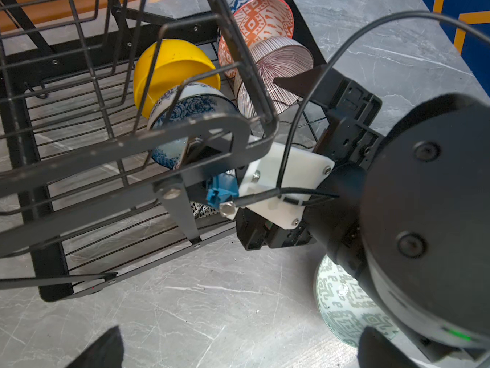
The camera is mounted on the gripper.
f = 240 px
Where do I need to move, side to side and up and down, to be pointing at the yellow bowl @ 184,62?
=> 6.1 cm left, 9.6 cm up
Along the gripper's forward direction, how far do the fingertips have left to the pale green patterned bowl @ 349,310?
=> 17.2 cm
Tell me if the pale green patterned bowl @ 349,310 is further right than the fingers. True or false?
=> true
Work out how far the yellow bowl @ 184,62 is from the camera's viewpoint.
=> 27.2 cm
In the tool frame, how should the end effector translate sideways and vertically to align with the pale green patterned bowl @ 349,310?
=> 14.8 cm right, 18.4 cm down
